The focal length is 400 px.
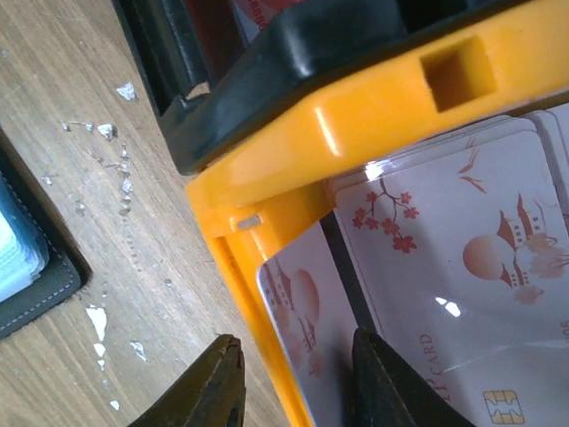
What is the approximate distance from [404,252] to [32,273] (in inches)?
4.82

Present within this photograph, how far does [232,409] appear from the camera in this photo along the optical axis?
0.090 metres

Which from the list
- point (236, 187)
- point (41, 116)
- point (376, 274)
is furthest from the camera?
point (41, 116)

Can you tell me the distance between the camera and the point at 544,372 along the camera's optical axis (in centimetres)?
10.2

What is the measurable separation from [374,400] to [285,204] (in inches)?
1.80

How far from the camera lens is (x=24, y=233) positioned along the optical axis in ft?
0.445

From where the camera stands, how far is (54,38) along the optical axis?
0.133 m

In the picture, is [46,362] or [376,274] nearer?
[376,274]

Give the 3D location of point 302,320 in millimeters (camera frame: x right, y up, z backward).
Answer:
(4, -22, -81)

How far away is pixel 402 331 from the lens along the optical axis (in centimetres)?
11.5

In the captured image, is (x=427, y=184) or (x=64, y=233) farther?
(x=64, y=233)

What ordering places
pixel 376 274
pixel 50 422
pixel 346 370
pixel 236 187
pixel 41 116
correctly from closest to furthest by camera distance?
pixel 236 187 → pixel 346 370 → pixel 376 274 → pixel 41 116 → pixel 50 422

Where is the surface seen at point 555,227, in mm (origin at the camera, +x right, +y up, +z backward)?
(69, -3, -97)

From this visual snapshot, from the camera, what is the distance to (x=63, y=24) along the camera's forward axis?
13.2cm

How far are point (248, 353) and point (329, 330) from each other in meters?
0.060

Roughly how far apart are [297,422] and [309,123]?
0.253 ft

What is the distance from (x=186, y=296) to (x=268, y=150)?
9.8 cm

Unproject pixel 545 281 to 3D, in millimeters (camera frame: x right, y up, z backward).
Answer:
(69, -18, -101)

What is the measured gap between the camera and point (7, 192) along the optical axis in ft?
0.453

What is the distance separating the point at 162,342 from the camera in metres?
0.146

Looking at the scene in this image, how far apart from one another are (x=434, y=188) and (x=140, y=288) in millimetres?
106

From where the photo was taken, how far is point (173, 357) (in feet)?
0.478
